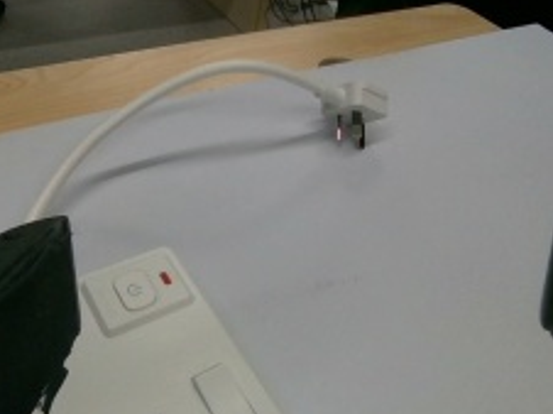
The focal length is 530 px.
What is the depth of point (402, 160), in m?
0.35
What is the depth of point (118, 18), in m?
1.72
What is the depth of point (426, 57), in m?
0.47
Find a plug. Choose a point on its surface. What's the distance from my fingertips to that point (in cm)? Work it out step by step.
Where the fingertips would meet: pixel (300, 241), depth ~ 11.4 cm
Plug: pixel (356, 101), depth ~ 33.0 cm
Forward = object depth - fingertip depth = 33.0 - 11.4 = 21.6 cm
Right of the fingertips ~ 5.3 cm
Down from the fingertips ~ -7.2 cm
Total distance = sqrt(forward**2 + right**2 + down**2) = sqrt(21.6**2 + 5.3**2 + (-7.2)**2) = 23.4 cm
